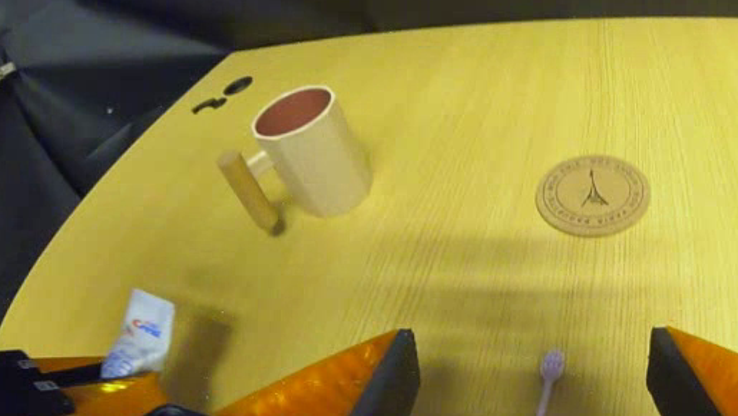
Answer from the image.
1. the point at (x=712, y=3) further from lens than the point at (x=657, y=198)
Yes.
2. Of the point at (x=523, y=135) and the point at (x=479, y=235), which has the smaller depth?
point at (x=479, y=235)
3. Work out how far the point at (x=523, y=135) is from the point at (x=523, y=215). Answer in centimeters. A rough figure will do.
10
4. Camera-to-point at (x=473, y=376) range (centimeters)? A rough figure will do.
26
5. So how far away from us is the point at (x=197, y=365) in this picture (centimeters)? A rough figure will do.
34
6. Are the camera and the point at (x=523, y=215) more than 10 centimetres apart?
Yes.
